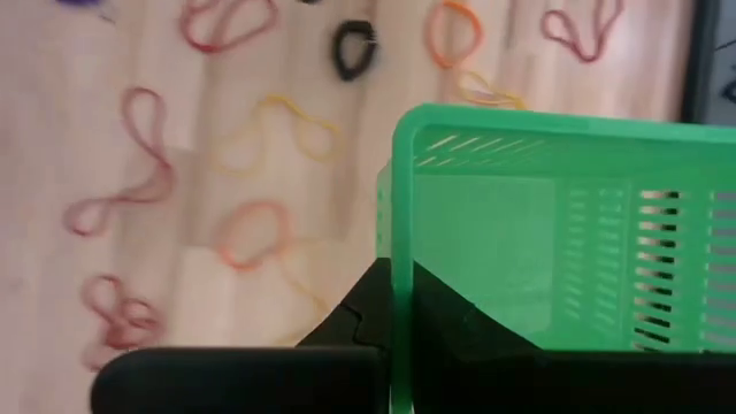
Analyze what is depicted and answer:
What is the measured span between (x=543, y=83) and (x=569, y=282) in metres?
0.273

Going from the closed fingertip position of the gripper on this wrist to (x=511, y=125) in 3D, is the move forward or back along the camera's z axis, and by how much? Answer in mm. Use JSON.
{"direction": "back", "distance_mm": 20}

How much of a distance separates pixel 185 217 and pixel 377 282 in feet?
0.868

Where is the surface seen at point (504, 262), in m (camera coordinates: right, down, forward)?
(0.072, 0.027, 0.190)

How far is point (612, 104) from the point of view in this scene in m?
0.417

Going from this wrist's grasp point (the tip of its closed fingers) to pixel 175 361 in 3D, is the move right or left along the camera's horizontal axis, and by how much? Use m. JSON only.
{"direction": "left", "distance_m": 0.028}

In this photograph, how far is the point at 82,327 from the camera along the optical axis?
0.941 feet

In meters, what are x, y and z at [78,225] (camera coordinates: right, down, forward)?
(-0.221, 0.013, 0.284)

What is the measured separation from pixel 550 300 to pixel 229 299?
24.6 centimetres

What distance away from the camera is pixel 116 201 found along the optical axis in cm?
29.0

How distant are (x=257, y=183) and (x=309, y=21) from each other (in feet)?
0.492

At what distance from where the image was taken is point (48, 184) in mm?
278

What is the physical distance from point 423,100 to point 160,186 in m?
0.244

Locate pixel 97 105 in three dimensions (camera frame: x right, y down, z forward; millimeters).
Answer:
(-207, -81, 285)

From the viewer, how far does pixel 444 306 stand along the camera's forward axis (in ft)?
0.243

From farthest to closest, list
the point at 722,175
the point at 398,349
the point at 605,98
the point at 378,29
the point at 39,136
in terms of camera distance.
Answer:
the point at 605,98 > the point at 378,29 > the point at 39,136 > the point at 722,175 > the point at 398,349

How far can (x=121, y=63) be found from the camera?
288mm

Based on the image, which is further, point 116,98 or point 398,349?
point 116,98

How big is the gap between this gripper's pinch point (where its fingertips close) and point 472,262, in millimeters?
89

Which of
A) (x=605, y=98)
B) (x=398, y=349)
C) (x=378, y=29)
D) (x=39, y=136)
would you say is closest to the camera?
(x=398, y=349)

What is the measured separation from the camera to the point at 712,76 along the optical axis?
43.4 centimetres

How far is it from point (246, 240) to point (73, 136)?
15.2 centimetres

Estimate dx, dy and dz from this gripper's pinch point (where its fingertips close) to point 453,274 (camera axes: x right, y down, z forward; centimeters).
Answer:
(3.4, 1.4, 7.6)

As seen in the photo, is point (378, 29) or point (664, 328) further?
point (378, 29)

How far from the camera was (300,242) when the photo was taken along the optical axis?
0.329 metres

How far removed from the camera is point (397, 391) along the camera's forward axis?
0.273ft

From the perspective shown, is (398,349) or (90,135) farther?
(90,135)
